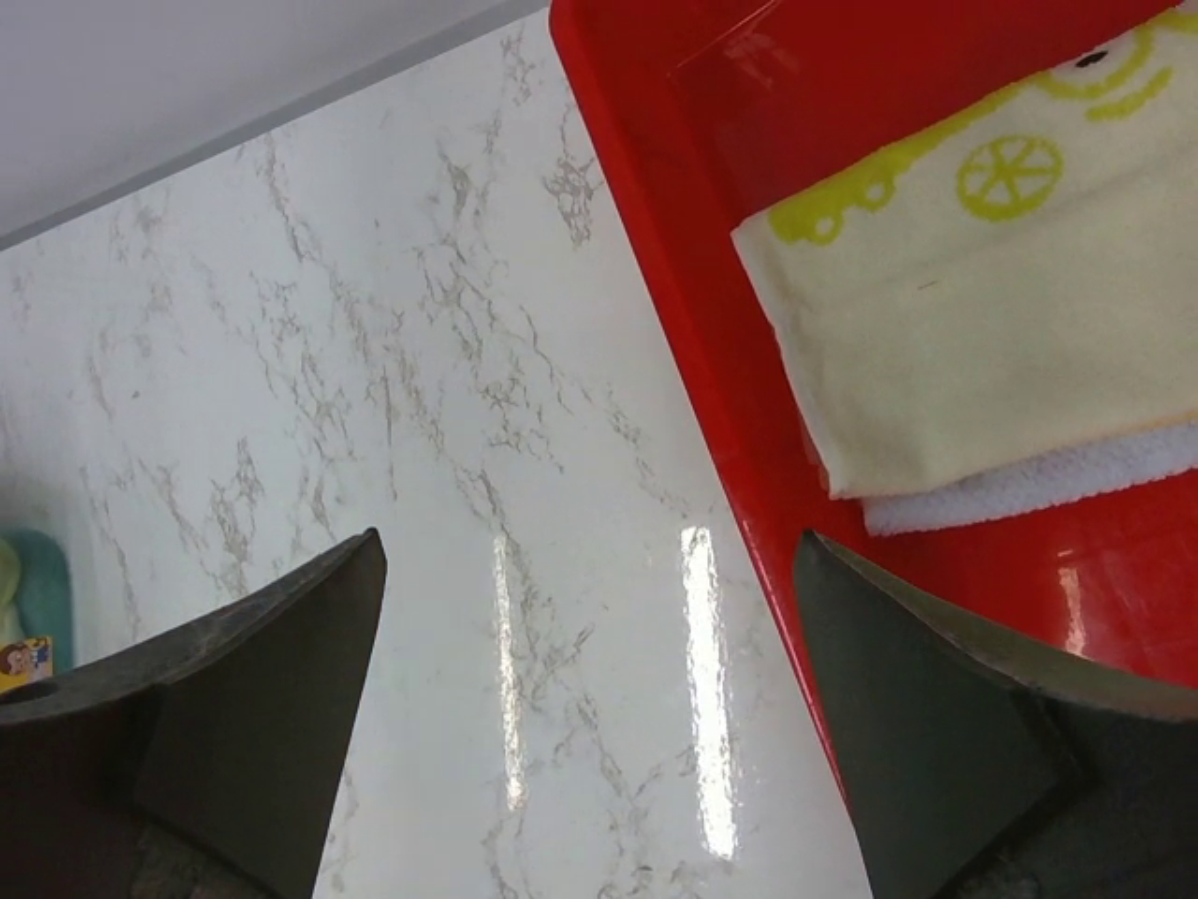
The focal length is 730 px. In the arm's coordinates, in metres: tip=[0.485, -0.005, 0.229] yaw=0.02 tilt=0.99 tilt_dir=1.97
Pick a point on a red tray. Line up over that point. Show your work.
Red tray: pixel (721, 103)
Spot straight below the gripper: (770, 516)
Gap right in the picture ≈ -0.039 m
Gap up in the picture ≈ 0.194 m
Picture right, in the arm's axes = (cos(yaw), sin(yaw)) = (cos(0.02), sin(0.02)) = (1.000, 0.020)
Picture up, in the arm's axes = (-sin(yaw), cos(yaw)) = (-0.020, 1.000)
Move = gap right * picture right + gap up * picture up = -0.039 * (1.000, 0.020) + 0.194 * (-0.020, 1.000) = (-0.043, 0.193) m
Target = tip + move = (0.485, -0.005) + (-0.043, 0.193) = (0.442, 0.188) m
Length of the move = sqrt((-0.043)^2 + 0.193^2) = 0.198 m
Already lined up (within 0.02 m)? 0.198 >= 0.02, so no
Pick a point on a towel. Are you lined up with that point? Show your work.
Towel: pixel (979, 300)
Spot straight below the gripper: (770, 516)
Gap right in the picture ≈ 0.070 m
Gap up in the picture ≈ 0.080 m
Picture right, in the arm's axes = (cos(yaw), sin(yaw)) = (cos(0.02), sin(0.02)) = (1.000, 0.020)
Picture up, in the arm's axes = (-sin(yaw), cos(yaw)) = (-0.020, 1.000)
Move = gap right * picture right + gap up * picture up = 0.070 * (1.000, 0.020) + 0.080 * (-0.020, 1.000) = (0.068, 0.081) m
Target = tip + move = (0.485, -0.005) + (0.068, 0.081) = (0.553, 0.076) m
Length of the move = sqrt(0.068^2 + 0.081^2) = 0.106 m
Lined up (within 0.02 m)? 0.106 >= 0.02, so no
